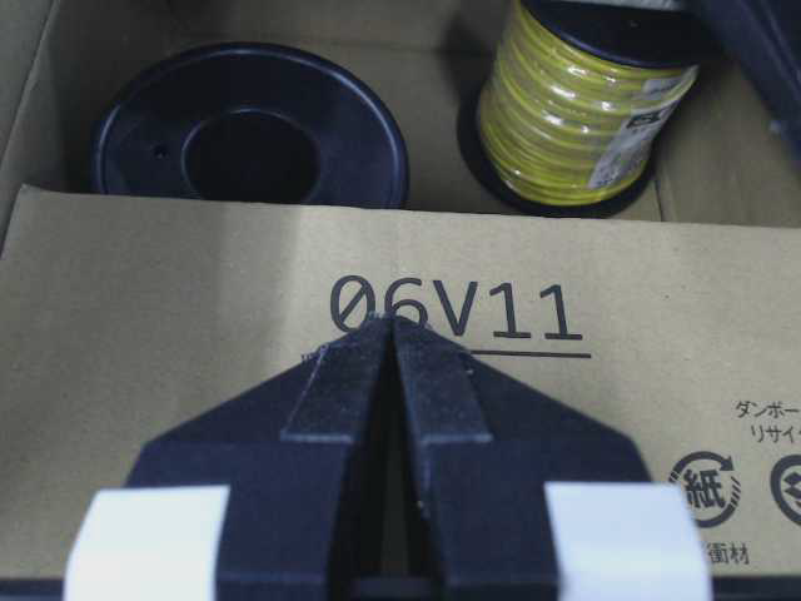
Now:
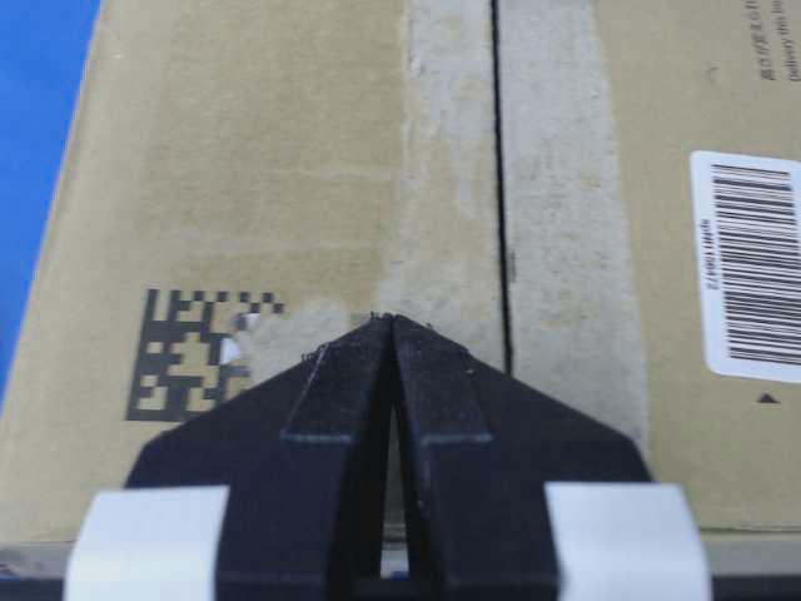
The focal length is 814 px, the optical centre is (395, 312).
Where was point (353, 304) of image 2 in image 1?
hidden
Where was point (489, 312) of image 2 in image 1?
hidden
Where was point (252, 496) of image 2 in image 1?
on the gripper
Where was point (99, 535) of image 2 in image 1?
on the gripper
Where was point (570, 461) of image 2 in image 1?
on the gripper
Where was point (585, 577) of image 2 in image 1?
on the gripper
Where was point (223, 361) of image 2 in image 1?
hidden
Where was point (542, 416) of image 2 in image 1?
on the gripper
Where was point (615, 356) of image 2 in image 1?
hidden
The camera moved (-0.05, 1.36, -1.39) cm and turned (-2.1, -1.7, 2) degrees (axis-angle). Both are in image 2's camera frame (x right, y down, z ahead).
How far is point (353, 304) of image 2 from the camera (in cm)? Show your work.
In image 1: hidden, so can't triangulate
Depth ≈ 18.7 cm
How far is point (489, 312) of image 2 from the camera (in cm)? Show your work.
In image 1: hidden, so can't triangulate
Depth ≈ 18.7 cm
